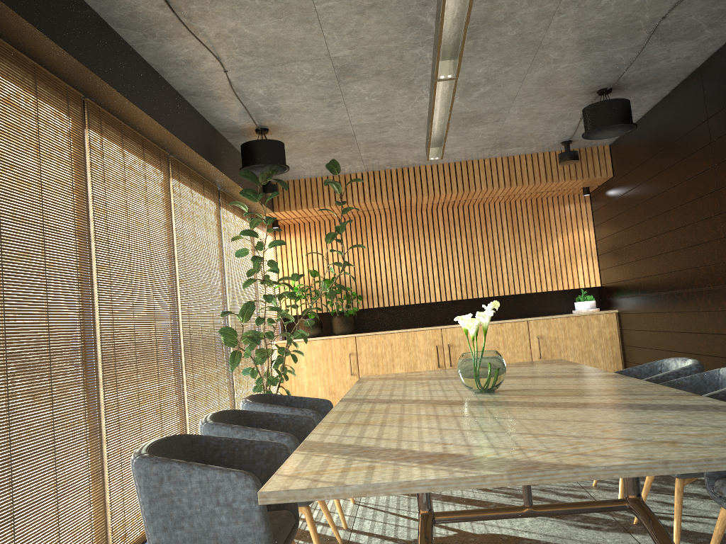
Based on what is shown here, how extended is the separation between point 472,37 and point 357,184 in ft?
14.1

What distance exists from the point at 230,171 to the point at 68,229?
303 cm

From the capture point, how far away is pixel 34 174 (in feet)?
11.5

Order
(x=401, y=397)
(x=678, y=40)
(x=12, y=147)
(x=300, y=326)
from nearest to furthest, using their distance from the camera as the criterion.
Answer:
(x=12, y=147)
(x=401, y=397)
(x=678, y=40)
(x=300, y=326)

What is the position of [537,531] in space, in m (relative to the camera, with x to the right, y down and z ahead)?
(1.10, 1.64, 3.97)

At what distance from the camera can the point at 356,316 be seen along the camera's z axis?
9.89 m

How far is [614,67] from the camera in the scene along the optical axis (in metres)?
5.68

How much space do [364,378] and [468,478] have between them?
145 inches

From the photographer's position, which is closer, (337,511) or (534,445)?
(534,445)

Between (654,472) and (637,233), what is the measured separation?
6.56 meters

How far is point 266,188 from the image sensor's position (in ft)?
27.0

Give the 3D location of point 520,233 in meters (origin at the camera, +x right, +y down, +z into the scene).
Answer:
(2.41, -0.59, 9.59)

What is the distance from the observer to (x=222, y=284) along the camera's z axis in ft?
22.5

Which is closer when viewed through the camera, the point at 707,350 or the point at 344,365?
the point at 707,350

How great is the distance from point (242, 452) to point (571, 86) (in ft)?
15.5

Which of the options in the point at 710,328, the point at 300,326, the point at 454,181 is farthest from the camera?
the point at 300,326

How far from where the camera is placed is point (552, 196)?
954 centimetres

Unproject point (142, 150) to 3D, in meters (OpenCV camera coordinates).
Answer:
(-1.77, -0.98, 5.05)

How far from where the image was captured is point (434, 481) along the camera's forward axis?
186 centimetres

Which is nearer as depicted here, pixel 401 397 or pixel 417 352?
pixel 401 397

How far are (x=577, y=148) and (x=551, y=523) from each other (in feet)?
18.9

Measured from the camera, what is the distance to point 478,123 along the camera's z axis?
6968 mm

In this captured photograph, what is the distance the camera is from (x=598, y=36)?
4.98m
